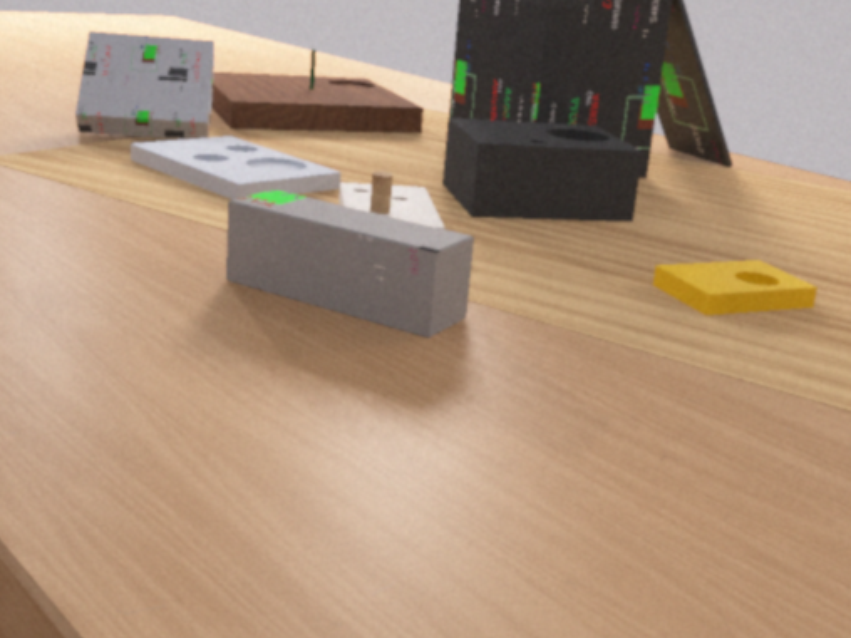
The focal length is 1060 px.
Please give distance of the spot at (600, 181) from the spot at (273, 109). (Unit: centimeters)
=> About 30 cm.
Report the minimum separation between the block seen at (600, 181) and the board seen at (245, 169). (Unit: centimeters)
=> About 7 cm.
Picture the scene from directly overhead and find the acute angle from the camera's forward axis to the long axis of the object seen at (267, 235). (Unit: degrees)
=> About 61 deg.
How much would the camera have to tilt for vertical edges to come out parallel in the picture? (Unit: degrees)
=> About 20 deg.
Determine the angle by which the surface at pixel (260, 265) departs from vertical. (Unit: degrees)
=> About 0 deg.
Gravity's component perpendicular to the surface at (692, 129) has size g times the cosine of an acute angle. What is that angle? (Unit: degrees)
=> About 58 deg.
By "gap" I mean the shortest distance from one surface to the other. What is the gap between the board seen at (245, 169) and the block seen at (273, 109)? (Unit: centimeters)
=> About 8 cm.
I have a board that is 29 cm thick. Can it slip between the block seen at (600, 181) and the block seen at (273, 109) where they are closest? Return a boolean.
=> False
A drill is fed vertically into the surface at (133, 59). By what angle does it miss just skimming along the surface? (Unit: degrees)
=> About 50 deg.
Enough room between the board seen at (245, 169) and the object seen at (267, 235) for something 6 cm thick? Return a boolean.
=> True
